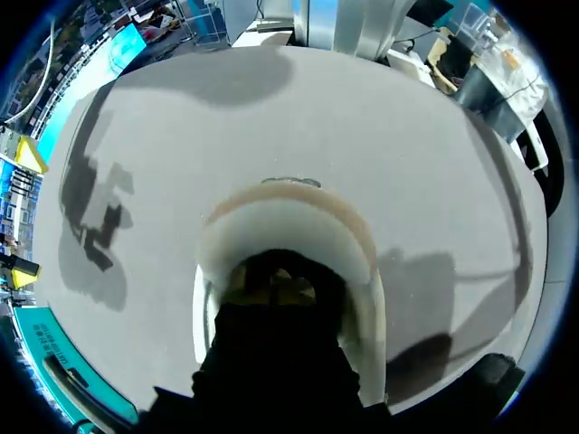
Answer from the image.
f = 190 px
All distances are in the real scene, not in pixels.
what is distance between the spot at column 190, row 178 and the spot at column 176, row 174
0.7 in
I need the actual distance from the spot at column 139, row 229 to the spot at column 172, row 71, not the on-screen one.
10.2 in
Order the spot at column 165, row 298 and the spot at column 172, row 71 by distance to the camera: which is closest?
the spot at column 165, row 298
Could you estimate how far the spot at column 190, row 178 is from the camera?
6.6 in
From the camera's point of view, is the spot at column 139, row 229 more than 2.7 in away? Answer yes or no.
yes
